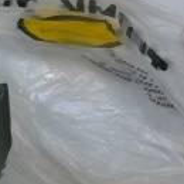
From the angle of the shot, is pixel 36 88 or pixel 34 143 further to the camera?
pixel 36 88

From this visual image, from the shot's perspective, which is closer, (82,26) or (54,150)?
(54,150)

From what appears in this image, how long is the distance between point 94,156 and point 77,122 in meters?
0.03

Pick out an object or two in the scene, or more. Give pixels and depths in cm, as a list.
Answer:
- bag [105, 126]: 20.6 cm

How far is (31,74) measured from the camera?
243 millimetres

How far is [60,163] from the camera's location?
0.577 feet

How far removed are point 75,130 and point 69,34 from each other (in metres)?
0.09

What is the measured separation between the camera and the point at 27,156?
18.2 cm

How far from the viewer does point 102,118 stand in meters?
0.21

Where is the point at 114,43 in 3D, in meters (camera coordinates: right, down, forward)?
(0.017, -0.038, 0.240)

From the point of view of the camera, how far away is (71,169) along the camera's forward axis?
0.571ft

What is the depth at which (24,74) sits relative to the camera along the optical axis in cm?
24.3

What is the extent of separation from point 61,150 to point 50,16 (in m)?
0.12

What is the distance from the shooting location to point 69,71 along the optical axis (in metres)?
0.24

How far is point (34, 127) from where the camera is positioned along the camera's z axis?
0.20 metres

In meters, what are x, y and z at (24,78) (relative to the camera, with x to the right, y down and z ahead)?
(-0.053, -0.011, 0.240)

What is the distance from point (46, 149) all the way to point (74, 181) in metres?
0.03
